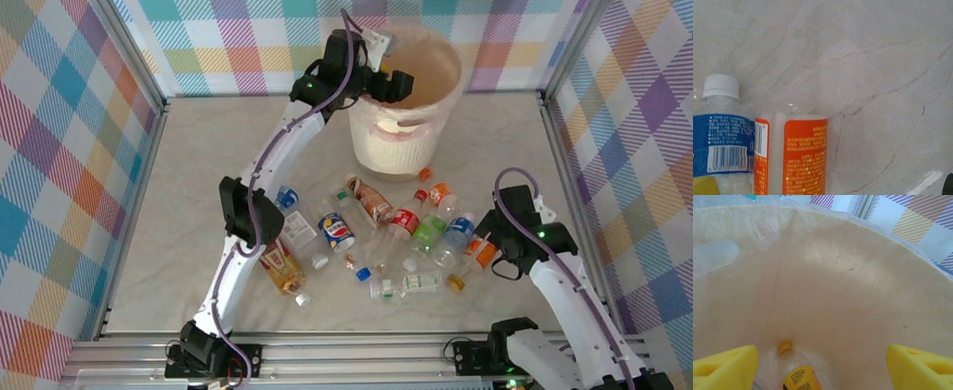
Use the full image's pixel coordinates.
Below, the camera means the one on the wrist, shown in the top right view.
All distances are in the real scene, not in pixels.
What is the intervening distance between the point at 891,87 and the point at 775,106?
114mm

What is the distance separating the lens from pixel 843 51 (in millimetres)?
222

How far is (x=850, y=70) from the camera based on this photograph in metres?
0.219

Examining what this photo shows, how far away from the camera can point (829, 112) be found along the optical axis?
218mm

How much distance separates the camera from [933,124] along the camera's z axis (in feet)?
0.676

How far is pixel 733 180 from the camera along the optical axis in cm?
17.1

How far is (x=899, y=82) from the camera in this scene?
21.3cm

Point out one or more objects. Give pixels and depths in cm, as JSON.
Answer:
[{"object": "orange-labelled bottle", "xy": [796, 170], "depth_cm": 15.9}, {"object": "marbled table", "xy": [904, 49], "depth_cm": 21.5}]

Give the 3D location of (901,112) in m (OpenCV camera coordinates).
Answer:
(0.074, 0.014, 0.210)

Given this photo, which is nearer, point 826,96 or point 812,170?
point 812,170

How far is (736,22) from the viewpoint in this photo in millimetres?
238

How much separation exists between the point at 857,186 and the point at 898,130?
0.065 metres

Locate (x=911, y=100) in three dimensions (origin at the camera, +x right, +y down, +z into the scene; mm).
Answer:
(83, 3, 210)

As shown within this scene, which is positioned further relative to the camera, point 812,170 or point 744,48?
point 744,48

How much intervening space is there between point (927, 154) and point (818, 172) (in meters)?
0.105

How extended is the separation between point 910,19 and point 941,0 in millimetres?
35

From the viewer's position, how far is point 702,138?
167 mm

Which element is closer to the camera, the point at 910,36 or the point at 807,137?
the point at 807,137
